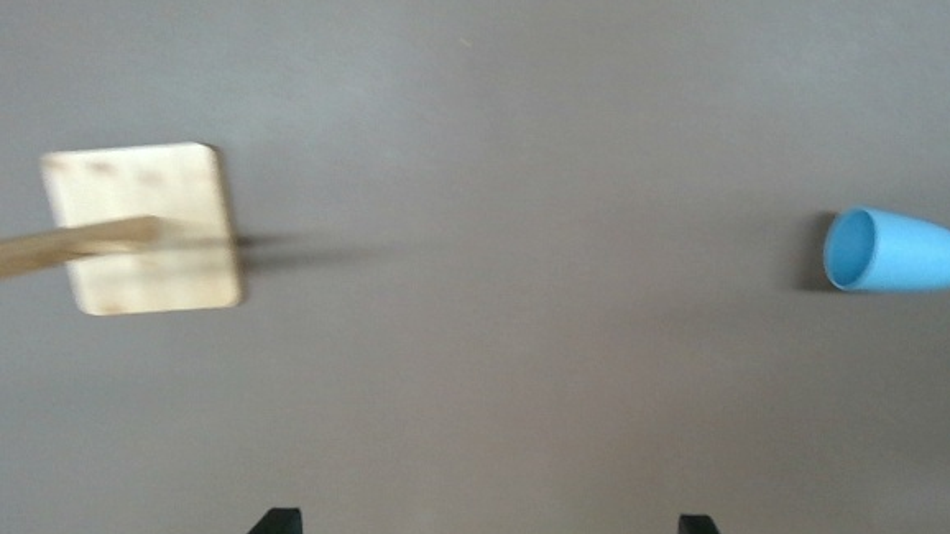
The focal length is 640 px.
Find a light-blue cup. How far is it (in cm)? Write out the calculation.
Pixel: (878, 252)
Edges: (898, 214), (898, 291)
Apparent size = 291 - 214 = 77 px
Physical size ≈ 7.2 cm
Distance = focal length · physical size / apparent size = 640 · 7.2 / 77 = 59.8 cm
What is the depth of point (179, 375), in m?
0.670
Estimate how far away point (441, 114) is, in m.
0.606
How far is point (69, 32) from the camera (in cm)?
58.7
